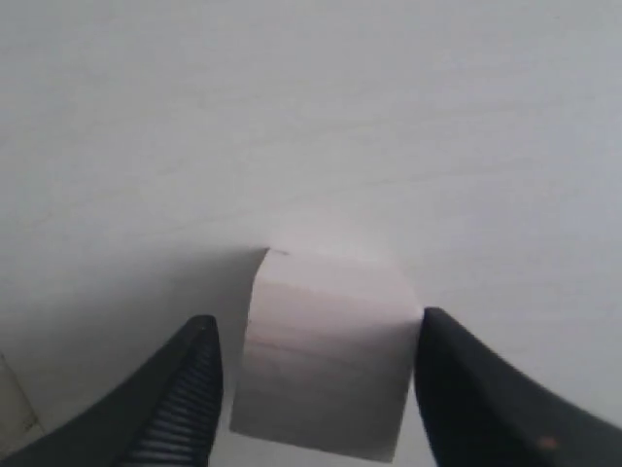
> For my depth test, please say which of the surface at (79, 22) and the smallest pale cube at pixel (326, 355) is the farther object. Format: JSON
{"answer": "surface at (79, 22)"}
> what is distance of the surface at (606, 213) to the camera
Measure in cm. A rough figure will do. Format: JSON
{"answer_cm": 14}
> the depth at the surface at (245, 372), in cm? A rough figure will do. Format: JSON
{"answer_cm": 11}
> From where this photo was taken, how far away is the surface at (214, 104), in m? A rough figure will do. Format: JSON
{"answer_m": 0.14}
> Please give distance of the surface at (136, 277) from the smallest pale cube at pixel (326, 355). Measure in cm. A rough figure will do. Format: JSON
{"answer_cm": 7}
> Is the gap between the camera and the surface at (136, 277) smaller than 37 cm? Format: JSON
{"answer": true}
